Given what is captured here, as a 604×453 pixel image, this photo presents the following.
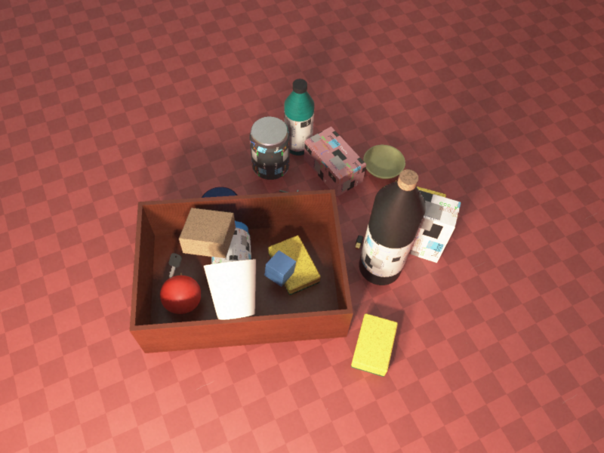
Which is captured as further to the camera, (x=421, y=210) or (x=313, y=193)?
(x=313, y=193)

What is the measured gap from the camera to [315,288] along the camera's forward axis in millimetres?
1113

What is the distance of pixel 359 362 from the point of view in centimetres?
100.6

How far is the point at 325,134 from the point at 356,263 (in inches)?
11.83

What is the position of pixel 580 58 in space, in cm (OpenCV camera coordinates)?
(73.5, -44.4, 147.2)

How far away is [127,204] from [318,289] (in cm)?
45.7

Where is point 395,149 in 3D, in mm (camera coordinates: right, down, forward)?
(213, -175, 1271)

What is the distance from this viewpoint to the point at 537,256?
1165 millimetres

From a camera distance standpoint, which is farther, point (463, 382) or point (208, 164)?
point (208, 164)

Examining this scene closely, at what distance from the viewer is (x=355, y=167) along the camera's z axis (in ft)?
3.893

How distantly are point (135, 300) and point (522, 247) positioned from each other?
2.579 feet

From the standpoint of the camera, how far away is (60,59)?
1.424 m

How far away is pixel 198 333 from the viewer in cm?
97.5

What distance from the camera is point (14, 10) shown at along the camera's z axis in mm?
1515

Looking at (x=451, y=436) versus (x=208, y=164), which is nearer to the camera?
(x=451, y=436)

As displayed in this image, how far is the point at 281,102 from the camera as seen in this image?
4.487ft

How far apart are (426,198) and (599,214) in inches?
17.70
